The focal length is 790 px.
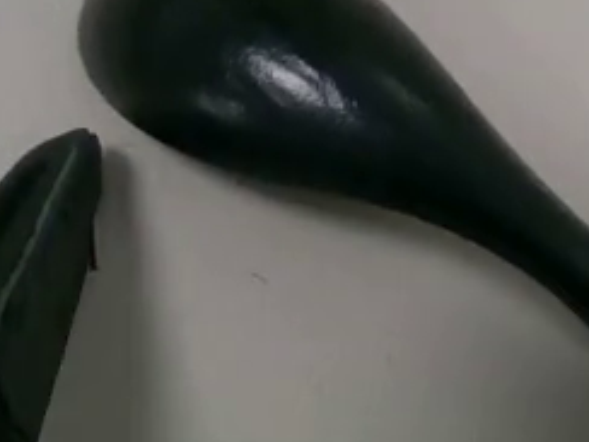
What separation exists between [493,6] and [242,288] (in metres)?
0.08

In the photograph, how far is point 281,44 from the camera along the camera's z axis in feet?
0.37

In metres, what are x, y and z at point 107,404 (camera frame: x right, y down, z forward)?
(-0.030, 0.030, 0.132)

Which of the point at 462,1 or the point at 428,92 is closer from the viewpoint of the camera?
the point at 428,92

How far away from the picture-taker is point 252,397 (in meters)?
0.13

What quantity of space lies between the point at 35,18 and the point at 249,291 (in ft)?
0.21

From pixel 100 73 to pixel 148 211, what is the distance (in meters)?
0.03

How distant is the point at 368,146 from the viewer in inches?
4.37

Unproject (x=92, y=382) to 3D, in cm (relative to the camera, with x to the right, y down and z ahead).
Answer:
(-3.3, 2.6, 13.3)

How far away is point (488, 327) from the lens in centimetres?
14.0

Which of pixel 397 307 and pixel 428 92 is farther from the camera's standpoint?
pixel 397 307

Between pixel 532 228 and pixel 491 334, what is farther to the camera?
pixel 491 334

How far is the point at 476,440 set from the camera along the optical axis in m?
0.14

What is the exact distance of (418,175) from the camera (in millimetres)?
112

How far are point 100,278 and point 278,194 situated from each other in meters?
0.03

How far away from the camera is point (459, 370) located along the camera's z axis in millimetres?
138

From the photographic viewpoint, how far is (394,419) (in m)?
0.14

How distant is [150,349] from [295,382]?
25mm

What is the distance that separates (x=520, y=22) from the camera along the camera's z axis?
157 millimetres

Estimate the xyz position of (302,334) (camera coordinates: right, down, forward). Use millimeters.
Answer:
(2, 20, 137)
